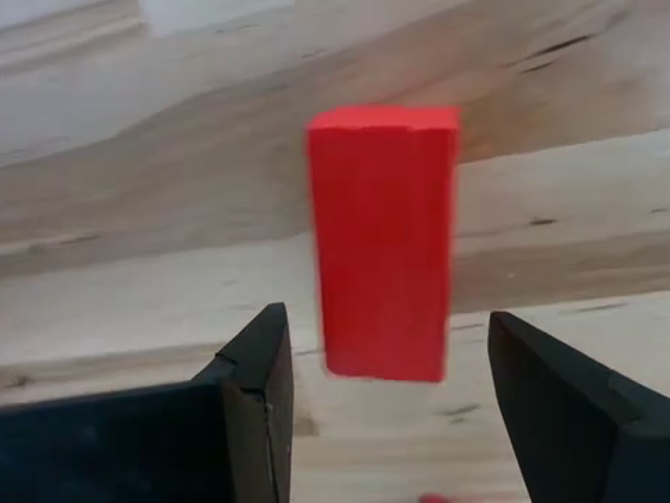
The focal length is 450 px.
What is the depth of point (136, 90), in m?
0.12
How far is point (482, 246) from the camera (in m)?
0.12
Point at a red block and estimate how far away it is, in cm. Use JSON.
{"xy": [384, 241], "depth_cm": 9.6}
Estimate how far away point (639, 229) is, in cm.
11.7
